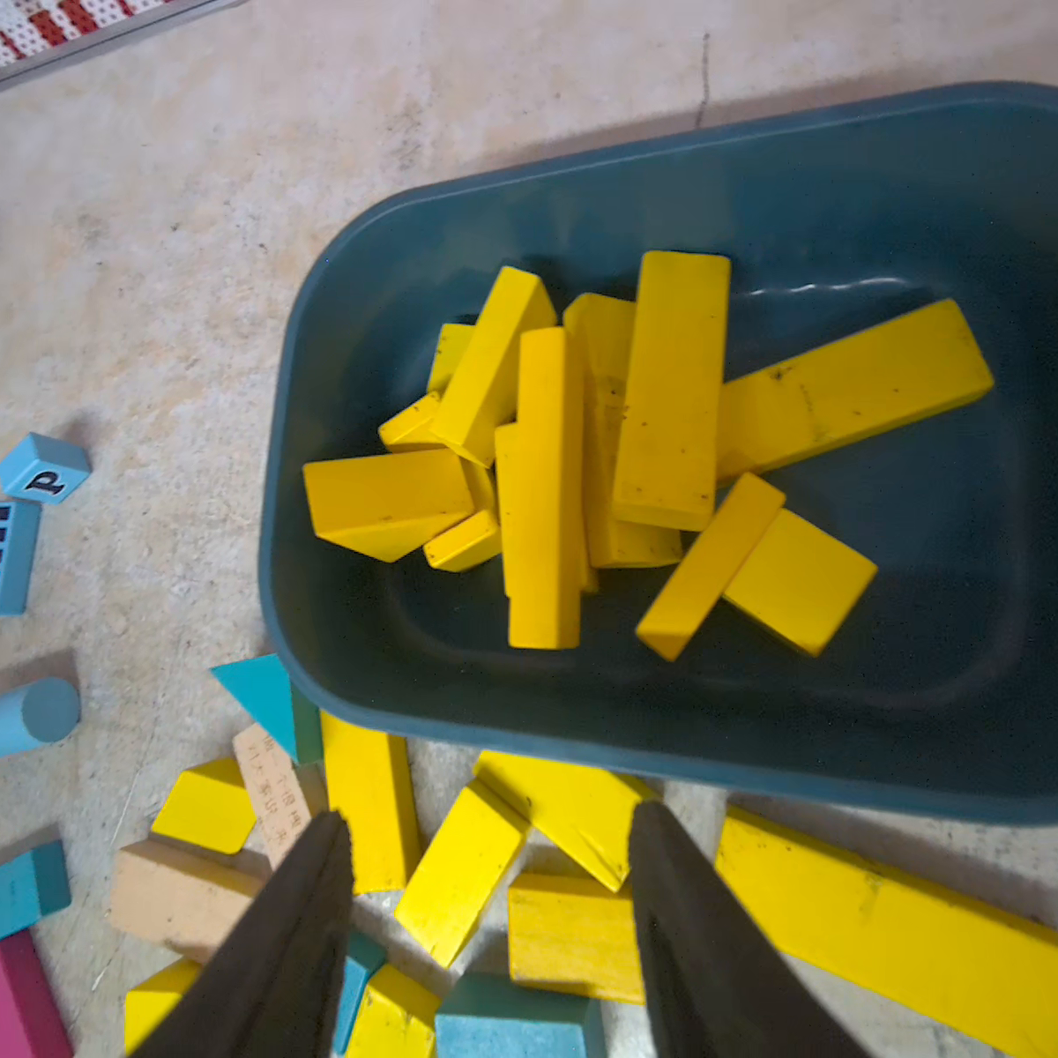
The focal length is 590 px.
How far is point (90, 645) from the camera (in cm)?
30.6
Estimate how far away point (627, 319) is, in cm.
21.2
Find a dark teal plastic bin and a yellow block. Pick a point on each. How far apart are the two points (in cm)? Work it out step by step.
Dark teal plastic bin: pixel (1038, 670), depth ≈ 16.5 cm
Yellow block: pixel (985, 972), depth ≈ 15.9 cm
Gap across the image ≈ 7.7 cm
Depth gap = 16.5 - 15.9 = 0.6 cm
Distance = √(gap across the image² + depth gap²) = √(7.7² + 0.6²) = 7.7 cm
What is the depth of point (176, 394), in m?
0.31
